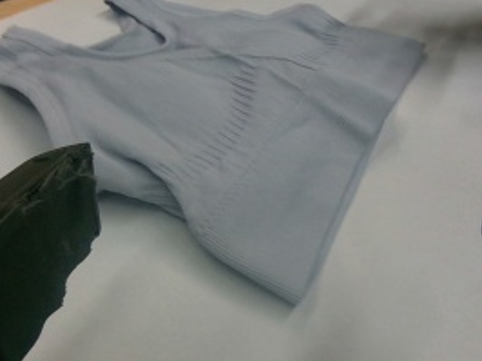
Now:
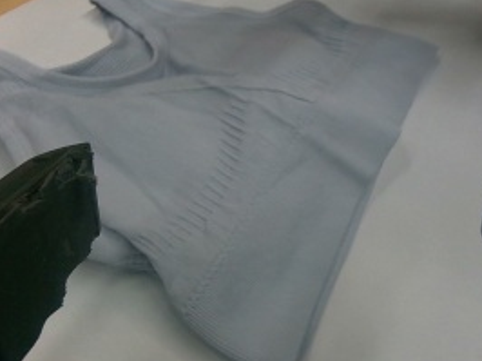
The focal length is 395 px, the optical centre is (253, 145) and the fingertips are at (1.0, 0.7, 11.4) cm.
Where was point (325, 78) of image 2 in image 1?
[324, 62]
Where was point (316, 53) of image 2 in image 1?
[315, 44]
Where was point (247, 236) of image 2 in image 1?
[259, 174]
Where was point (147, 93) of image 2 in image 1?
[164, 59]
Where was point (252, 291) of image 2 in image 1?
[265, 219]
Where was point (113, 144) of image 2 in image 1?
[132, 96]
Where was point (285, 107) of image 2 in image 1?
[291, 73]
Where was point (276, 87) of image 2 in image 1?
[283, 57]
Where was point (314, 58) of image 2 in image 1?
[313, 48]
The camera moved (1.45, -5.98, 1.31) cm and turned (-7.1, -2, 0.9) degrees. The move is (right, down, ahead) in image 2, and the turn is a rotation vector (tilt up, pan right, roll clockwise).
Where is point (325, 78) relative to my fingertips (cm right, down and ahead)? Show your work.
In image 1: (324, 62)
Lens distortion: small
With the camera's turn undone = (324, 62) rotated by (7.1, 2, -0.9) degrees = (339, 7)
Parallax in y = 7 − 78 = -71 px
Pixels from centre = 7 − 145 = -138 px
Depth = (focal length × move down − pixels from centre × move ahead) / parallax = (395 × (-5.98) − (-138) × 1.31) / (-71) = (-2362.1 − (-180.78)) / (-71) = -2181.32 / (-71) = 30.7 cm
Right of the camera = (x − centre x) × depth / focal length = (325 − 253) × 30.7 / 395 = 5.6 cm
Down from the camera = (y − centre y) × depth / focal length = (78 − 145) × 30.7 / 395 = -5.2 cm
From the fingertips = (right, down, depth) − fingertips = (5.6, -5.2, 30.7) − (1.0, 0.7, 11.4) = (4.6, -5.9, 19.3) cm
Between the fingers? no
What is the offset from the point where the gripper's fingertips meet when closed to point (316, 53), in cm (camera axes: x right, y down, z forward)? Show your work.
In image 1: (315, 44)
Lens distortion: small
With the camera's turn undone = (315, 44) rotated by (7.1, 2, -0.9) degrees = (330, -12)
Parallax in y = -12 − 53 = -65 px
Pixels from centre = -12 − 145 = -157 px
Depth = (focal length × move down − pixels from centre × move ahead) / parallax = (395 × (-5.98) − (-157) × 1.31) / (-65) = (-2362.1 − (-205.67)) / (-65) = -2156.43 / (-65) = 33.2 cm
Right of the camera = (x − centre x) × depth / focal length = (316 − 253) × 33.2 / 395 = 5.3 cm
Down from the camera = (y − centre y) × depth / focal length = (53 − 145) × 33.2 / 395 = -7.7 cm
From the fingertips = (right, down, depth) − fingertips = (5.3, -7.7, 33.2) − (1.0, 0.7, 11.4) = (4.3, -8.4, 21.8) cm
Between the fingers? no
